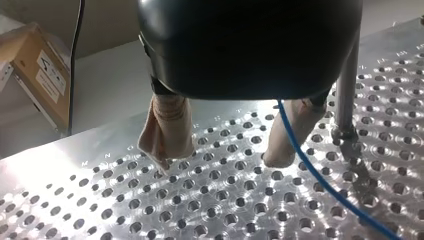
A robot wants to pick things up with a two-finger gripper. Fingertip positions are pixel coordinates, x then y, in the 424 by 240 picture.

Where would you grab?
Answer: [[259, 182], [407, 178]]

